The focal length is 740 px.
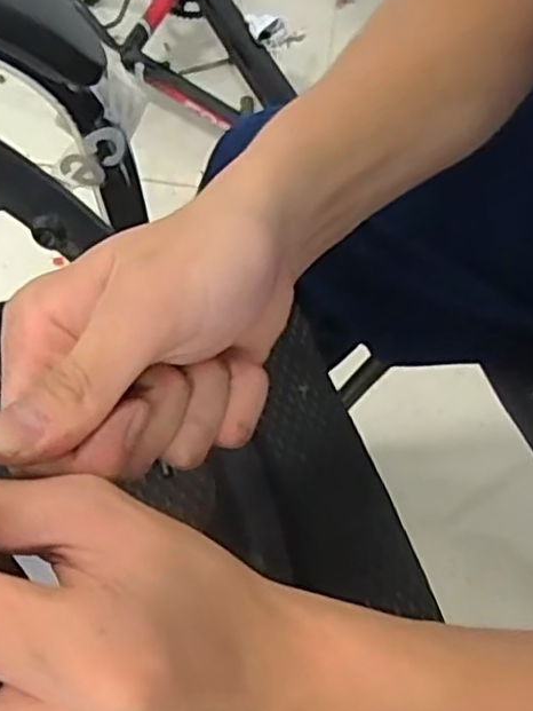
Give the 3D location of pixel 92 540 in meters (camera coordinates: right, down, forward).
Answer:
(-0.045, 0.048, 0.186)

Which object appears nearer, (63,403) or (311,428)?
(63,403)

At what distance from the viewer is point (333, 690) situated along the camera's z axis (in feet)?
0.659

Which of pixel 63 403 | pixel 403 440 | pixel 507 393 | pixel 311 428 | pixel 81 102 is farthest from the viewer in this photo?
pixel 403 440

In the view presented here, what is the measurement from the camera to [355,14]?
1551 millimetres

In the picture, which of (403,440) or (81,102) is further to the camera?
(403,440)

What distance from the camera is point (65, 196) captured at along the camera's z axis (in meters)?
0.348

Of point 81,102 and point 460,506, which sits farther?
point 460,506

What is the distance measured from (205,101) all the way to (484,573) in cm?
82.3

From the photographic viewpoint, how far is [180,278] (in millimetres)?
205

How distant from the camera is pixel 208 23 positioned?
1.411 metres

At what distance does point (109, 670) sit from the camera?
142 mm

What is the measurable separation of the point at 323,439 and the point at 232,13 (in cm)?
125.4

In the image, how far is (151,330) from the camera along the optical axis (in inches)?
7.88

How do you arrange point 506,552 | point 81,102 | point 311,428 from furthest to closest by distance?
point 506,552 → point 311,428 → point 81,102

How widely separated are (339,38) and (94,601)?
5.068 ft

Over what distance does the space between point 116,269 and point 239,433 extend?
2.72 inches

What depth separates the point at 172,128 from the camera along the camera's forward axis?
1404 millimetres

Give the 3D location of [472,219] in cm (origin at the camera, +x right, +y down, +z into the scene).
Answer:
(13.0, -8.4, 48.3)

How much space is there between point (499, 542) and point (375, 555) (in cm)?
55.0

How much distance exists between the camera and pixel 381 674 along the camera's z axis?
0.204m

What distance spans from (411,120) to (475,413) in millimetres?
760

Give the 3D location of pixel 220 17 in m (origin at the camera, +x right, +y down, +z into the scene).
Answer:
(-0.090, -0.627, 1.433)
